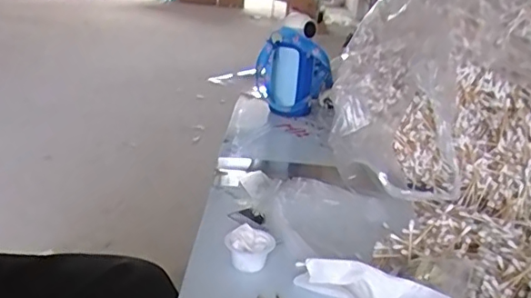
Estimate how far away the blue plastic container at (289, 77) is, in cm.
119.9
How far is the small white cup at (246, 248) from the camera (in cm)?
59.6
